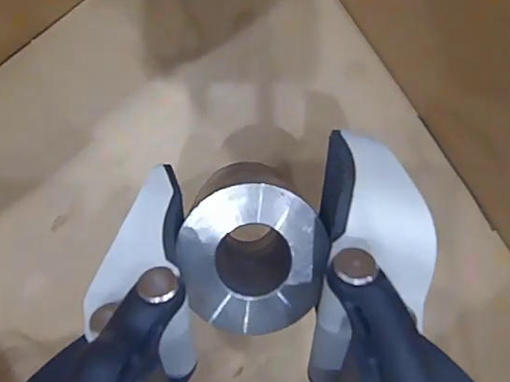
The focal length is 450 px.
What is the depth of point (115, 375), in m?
0.071
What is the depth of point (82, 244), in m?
0.184
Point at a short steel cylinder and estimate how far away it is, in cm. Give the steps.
Position in the image: (253, 301)
Opposite edges: (230, 185), (277, 330)
Size in the image = √((277 − 230)² + (330 − 185)²) = 152 px
Actual size ≈ 3.8 cm
Distance = focal length × actual size / size in the image = 450 × 3.8 / 152 = 11.2 cm
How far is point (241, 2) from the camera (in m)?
0.177
